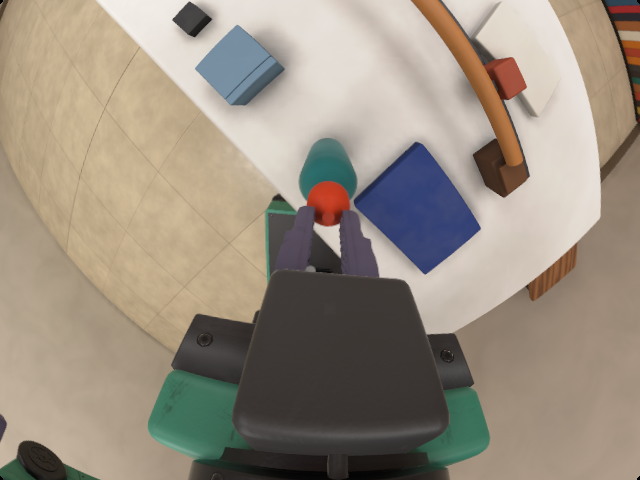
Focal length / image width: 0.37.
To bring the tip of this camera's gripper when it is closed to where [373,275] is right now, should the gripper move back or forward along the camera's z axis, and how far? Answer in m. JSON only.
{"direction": "back", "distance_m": 0.065}

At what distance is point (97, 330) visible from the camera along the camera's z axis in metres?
1.455

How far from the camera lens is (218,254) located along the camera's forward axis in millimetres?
1356

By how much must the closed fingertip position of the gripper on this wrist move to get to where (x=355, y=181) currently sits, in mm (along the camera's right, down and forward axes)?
(27, -39, 46)

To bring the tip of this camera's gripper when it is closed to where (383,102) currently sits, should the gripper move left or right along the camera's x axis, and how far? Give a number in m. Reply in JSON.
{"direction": "right", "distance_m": 0.086}

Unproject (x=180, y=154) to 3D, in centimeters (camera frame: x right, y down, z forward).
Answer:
(-72.5, -44.4, 104.4)

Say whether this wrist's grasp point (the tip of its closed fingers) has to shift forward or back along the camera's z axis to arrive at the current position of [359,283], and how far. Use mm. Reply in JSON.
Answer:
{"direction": "back", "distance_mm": 119}

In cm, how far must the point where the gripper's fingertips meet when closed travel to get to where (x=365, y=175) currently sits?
21.7

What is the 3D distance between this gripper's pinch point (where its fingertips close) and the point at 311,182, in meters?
0.046

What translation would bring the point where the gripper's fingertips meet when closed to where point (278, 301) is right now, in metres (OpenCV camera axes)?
(-0.013, 0.026, -0.126)

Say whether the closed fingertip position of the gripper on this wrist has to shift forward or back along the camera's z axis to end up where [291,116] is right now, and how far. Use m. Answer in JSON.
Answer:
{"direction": "forward", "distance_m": 0.146}

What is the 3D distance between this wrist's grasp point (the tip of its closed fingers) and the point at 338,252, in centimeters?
26.7

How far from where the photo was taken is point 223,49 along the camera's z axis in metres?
0.213

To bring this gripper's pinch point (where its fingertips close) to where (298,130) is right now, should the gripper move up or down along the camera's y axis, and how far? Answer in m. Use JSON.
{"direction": "up", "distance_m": 0.145}

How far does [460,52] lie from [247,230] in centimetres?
123.0

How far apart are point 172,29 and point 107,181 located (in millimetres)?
1460

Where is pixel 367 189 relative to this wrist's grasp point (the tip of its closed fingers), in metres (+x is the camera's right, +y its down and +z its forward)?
(0.067, -0.062, 0.186)

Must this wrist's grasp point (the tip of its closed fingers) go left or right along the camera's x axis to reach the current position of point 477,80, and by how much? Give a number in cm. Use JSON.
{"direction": "right", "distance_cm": 17.8}

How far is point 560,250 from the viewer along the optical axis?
410mm

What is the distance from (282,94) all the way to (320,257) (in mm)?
801
